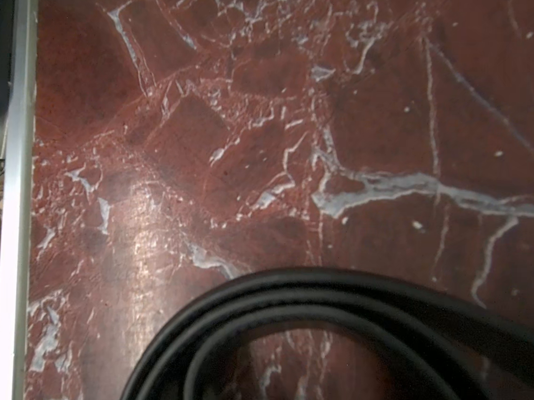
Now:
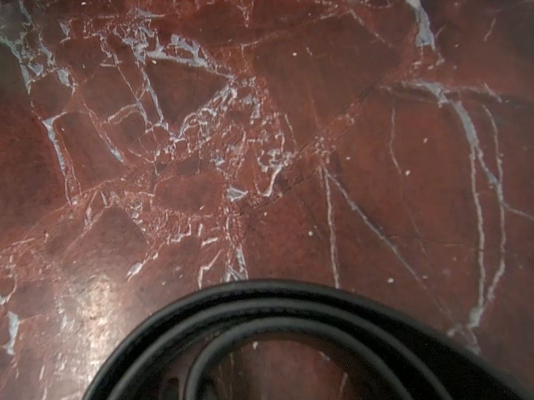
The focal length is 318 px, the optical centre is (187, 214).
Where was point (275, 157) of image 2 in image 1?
[366, 30]
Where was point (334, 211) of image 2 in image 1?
[435, 84]
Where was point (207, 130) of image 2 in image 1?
[287, 6]
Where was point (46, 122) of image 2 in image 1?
[111, 13]
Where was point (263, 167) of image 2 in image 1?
[353, 42]
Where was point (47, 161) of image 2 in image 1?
[117, 54]
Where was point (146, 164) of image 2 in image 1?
[221, 49]
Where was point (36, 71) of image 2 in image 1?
out of view
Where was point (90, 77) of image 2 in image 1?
out of view
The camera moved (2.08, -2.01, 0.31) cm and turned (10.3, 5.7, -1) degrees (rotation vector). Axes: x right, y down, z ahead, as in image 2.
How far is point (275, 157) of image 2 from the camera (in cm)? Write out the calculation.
Match in image 1: (366, 30)
Lens distortion: small, but non-square pixels can throw off triangulation
Estimated depth ≈ 14.3 cm
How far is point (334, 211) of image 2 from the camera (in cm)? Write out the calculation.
Match in image 1: (435, 84)
Lens distortion: small, but non-square pixels can throw off triangulation
Estimated depth ≈ 13.1 cm
